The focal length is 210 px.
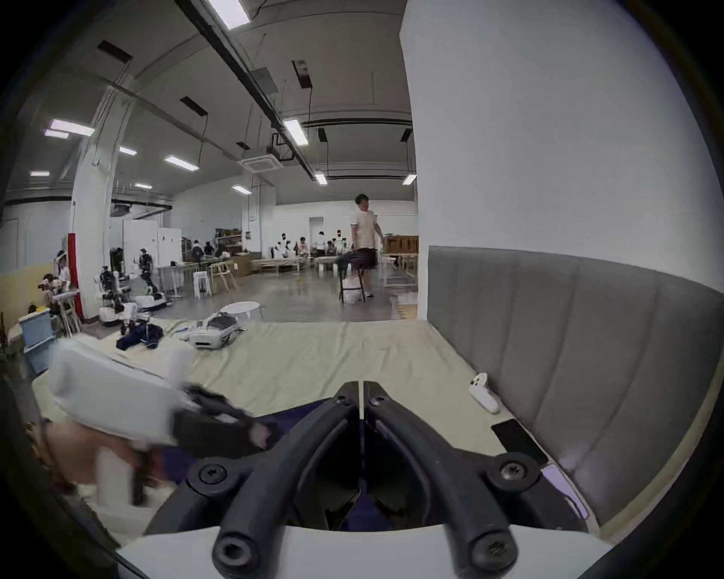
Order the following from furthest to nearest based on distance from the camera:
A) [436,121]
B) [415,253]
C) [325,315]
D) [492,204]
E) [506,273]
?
[415,253]
[325,315]
[436,121]
[492,204]
[506,273]

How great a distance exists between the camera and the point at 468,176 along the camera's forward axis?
0.650 metres

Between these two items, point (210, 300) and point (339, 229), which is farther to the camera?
point (339, 229)

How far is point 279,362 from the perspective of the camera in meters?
0.670

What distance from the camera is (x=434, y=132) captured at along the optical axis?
908 mm

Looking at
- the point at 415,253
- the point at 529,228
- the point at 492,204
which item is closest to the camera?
the point at 529,228

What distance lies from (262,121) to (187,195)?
4.584 m

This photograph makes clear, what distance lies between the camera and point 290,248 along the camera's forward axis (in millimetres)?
6895

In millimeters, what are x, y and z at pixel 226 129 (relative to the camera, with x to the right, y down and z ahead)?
(-4103, -4870, 4385)

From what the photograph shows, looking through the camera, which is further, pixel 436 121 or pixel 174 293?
pixel 174 293

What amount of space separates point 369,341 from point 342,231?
6570mm

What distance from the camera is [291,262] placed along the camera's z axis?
6.876 metres

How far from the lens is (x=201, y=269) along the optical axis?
4.354 m

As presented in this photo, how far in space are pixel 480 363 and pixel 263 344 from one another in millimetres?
787

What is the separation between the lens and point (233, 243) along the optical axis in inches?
262.48

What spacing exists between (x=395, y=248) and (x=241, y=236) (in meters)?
5.655

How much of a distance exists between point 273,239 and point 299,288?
344.3 centimetres

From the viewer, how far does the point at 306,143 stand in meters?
4.162

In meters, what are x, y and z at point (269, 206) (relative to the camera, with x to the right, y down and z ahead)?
(-3.304, -2.997, 6.876)

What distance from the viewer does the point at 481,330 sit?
0.547 m

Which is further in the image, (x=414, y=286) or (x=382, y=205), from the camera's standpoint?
(x=382, y=205)

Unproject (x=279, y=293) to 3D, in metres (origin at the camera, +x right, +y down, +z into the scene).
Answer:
(-1.631, 0.062, 4.072)

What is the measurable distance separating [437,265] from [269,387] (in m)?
0.794
